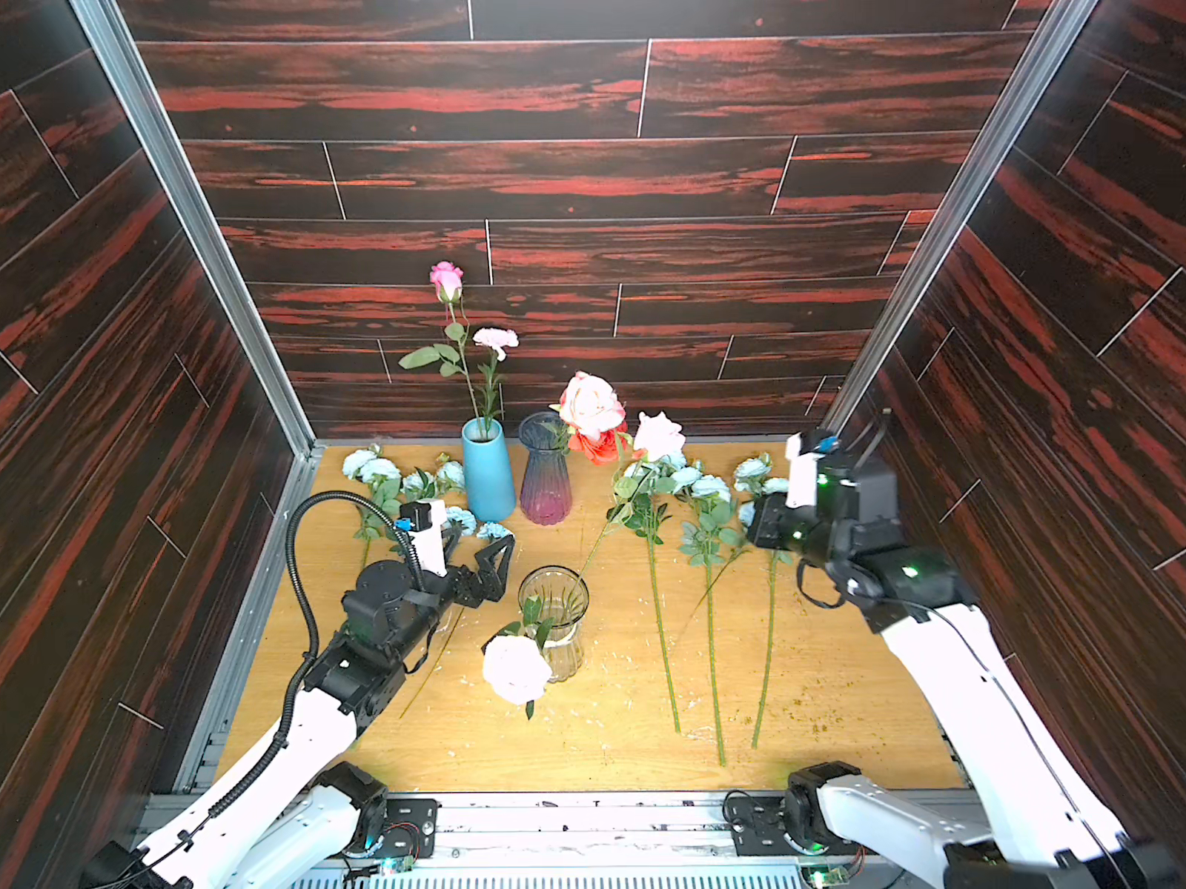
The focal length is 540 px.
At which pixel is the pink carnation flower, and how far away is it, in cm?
(500, 338), 90.4 cm
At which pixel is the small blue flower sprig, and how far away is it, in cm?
(389, 487), 109.3 cm
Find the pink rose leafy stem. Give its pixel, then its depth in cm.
(586, 401), 67.2 cm
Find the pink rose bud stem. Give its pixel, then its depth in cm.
(447, 277), 86.1 cm
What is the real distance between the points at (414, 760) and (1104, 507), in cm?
95.4
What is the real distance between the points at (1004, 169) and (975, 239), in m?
0.09
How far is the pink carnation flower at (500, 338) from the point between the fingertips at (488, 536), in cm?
35.4
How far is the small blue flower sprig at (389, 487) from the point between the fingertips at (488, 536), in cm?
42.3
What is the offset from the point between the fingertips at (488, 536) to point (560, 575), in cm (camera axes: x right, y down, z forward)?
9.9, 5.9, 3.5
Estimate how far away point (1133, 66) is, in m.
0.61
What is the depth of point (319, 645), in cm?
61.4
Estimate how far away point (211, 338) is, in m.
0.93
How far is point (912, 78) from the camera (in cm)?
72.7
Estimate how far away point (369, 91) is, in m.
0.73
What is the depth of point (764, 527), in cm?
64.0
